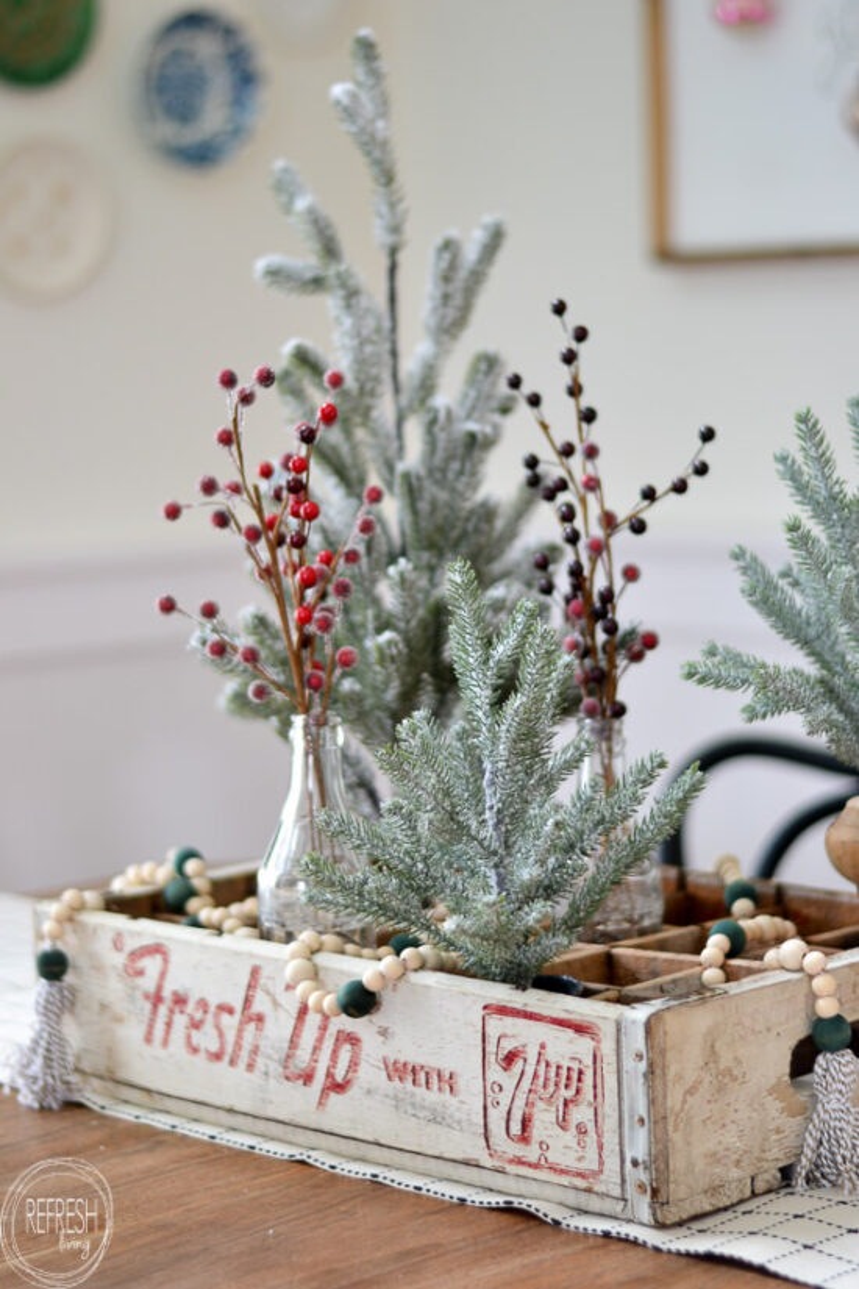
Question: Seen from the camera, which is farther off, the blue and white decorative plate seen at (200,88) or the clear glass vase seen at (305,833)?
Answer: The blue and white decorative plate.

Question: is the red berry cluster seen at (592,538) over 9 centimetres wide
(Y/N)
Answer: Y.

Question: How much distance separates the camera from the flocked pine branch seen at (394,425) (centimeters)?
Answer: 222 centimetres.

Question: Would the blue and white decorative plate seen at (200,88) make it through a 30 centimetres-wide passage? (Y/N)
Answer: Y.

